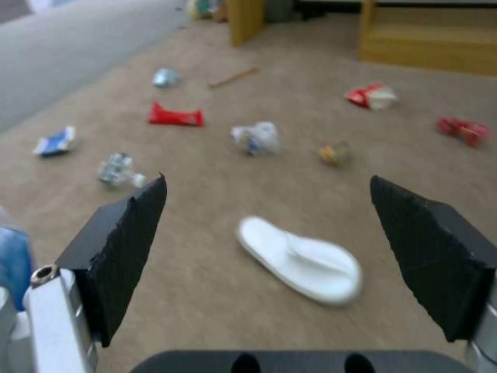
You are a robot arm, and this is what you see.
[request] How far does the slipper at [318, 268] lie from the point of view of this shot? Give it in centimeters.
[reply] The depth is 49.9 cm.
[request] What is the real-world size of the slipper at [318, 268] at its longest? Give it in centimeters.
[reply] It measures roughly 25.6 cm.
